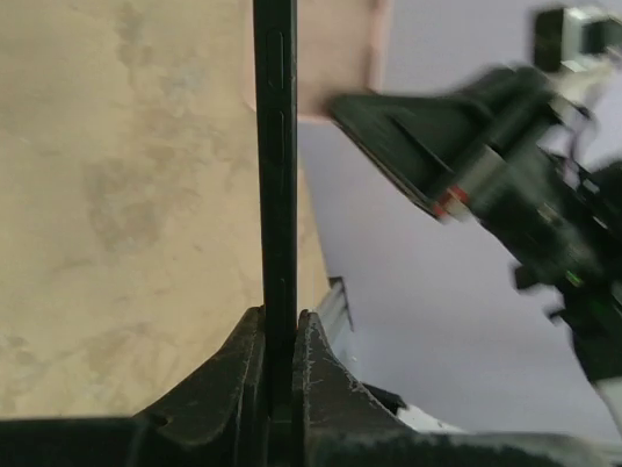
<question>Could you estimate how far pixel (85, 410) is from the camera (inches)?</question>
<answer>13.9 inches</answer>
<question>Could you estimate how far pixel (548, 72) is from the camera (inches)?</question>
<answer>12.3 inches</answer>
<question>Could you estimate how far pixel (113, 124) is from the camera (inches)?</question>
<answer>15.7 inches</answer>
